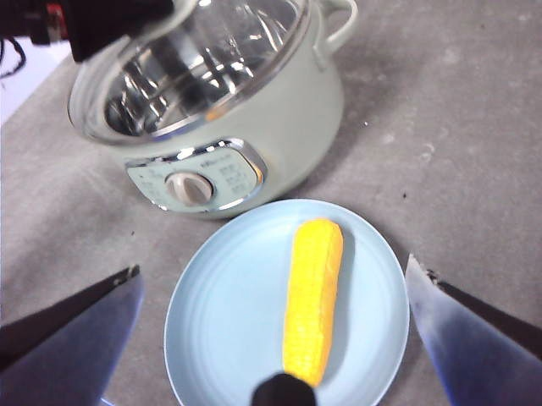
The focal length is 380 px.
**Question:** camera to the corn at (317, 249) distance pls
No need to be exact.
**Answer:** 300 millimeters

**Question:** Robot, how far up or down in your own frame do you need to shift to line up with the light-blue plate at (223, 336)? No need to be exact.
**Answer:** 152 millimeters down

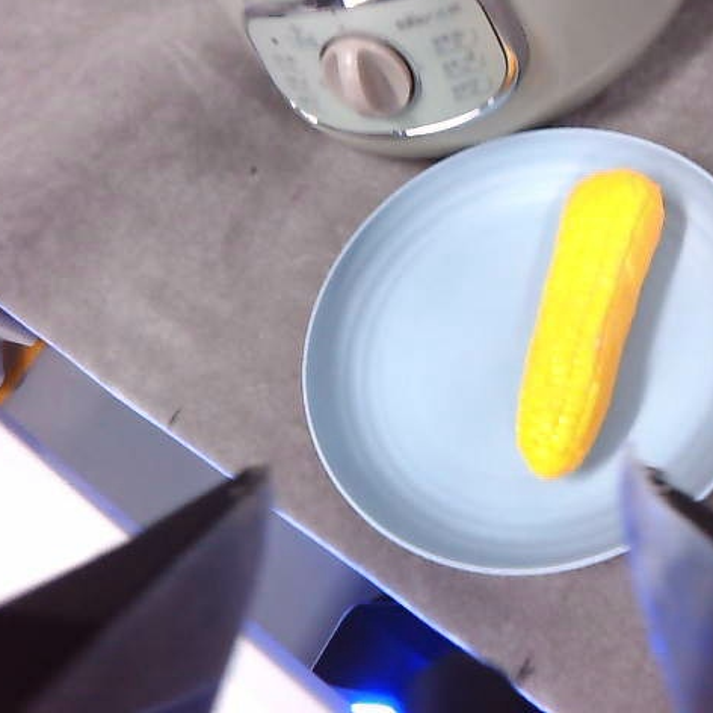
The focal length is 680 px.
**Question:** camera to the corn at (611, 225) distance pls
No need to be exact.
**Answer:** 269 millimeters

**Question:** Robot, how far up or down in your own frame do you need to shift to line up with the corn? No need to be exact.
**Answer:** 20 millimeters up

